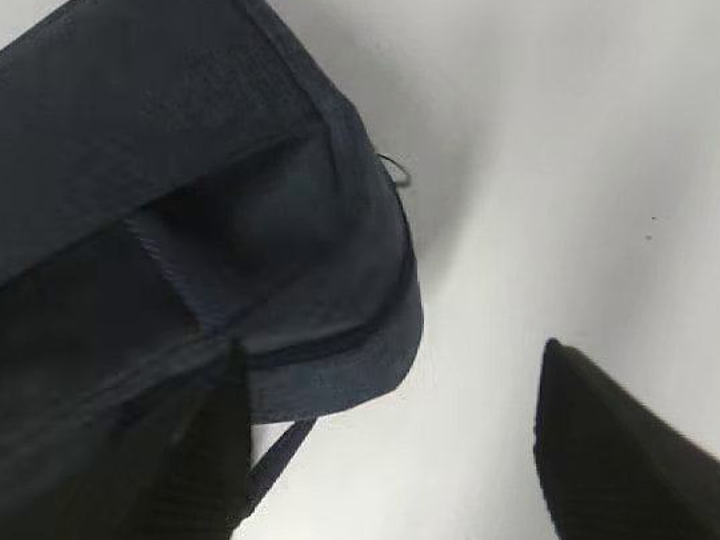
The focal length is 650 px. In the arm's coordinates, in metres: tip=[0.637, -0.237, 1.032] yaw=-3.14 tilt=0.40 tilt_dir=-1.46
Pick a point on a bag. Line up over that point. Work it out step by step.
Bag: pixel (192, 255)
Going straight down, the gripper lands at: (400, 318)
Gap right in the image ≈ -0.066 m
Gap up in the image ≈ 0.024 m
Image right, in the arm's axes = (cos(yaw), sin(yaw)) = (cos(-3.14), sin(-3.14)) = (-1.000, -0.002)
Image up, in the arm's axes = (-sin(yaw), cos(yaw)) = (0.002, -1.000)
Move = gap right × image right + gap up × image up = -0.066 × (-1.000, -0.002) + 0.024 × (0.002, -1.000) = (0.066, -0.024) m
New position = tip + move = (0.637, -0.237) + (0.066, -0.024) = (0.703, -0.261) m
Distance to move = √(0.066² + (-0.024)²) = 0.070 m
Lined up before the move (within 0.02 m)? 0.070 ≥ 0.02, so no
